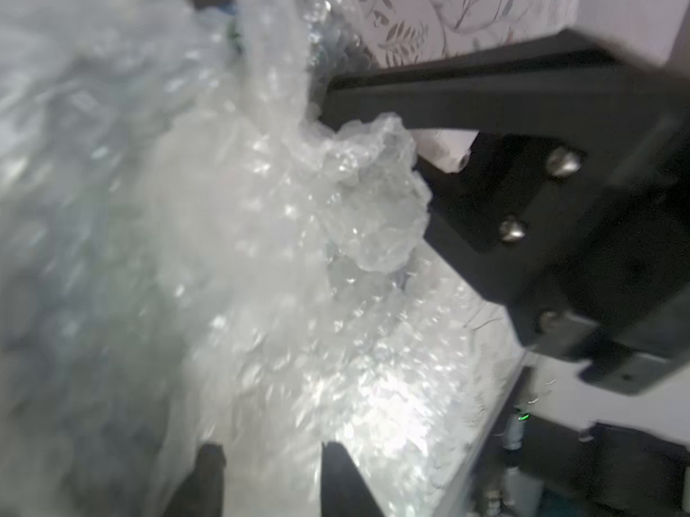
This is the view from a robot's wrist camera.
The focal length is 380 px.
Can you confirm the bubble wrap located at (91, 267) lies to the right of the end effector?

no

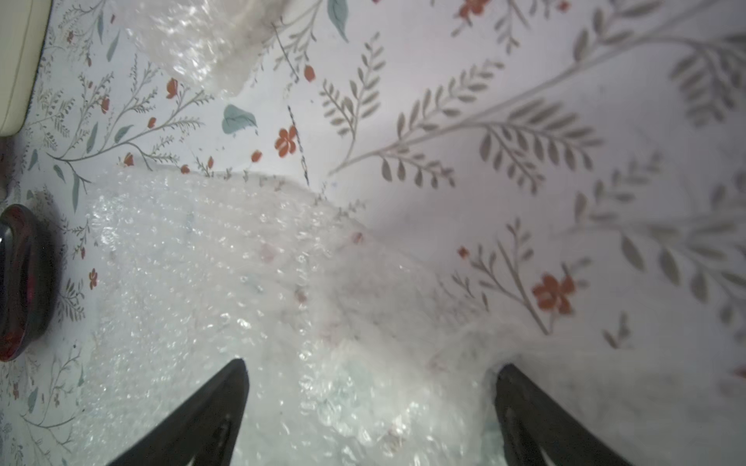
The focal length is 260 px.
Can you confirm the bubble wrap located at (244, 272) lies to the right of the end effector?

no

